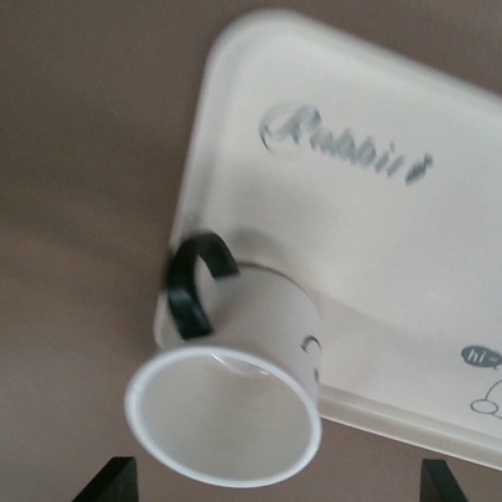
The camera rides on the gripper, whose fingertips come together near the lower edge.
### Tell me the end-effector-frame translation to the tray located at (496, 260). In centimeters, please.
right 11.5 centimetres, up 7.6 centimetres and forward 11.2 centimetres

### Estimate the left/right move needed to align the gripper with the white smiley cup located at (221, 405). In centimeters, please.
left 4.2 centimetres

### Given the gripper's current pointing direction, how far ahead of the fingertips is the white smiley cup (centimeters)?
11.9 centimetres

